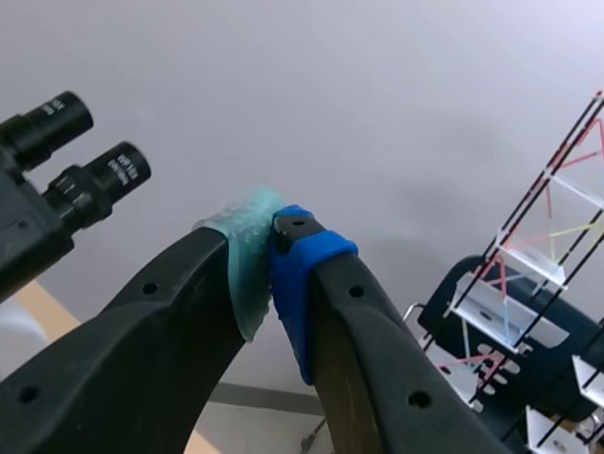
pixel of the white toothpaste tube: not in this picture
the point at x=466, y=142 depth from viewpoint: 1.240 m
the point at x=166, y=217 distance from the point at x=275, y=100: 0.370 m
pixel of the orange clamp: orange clamp not visible
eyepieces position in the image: x=102, y=175
